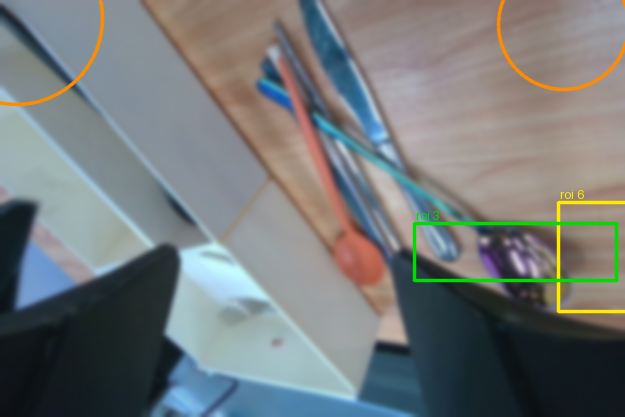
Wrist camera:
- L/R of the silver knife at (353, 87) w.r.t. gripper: right
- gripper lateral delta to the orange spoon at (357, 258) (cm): right: 5.4
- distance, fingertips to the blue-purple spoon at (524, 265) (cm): 14.3
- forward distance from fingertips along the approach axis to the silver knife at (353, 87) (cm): 9.2
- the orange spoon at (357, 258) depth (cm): 27.5
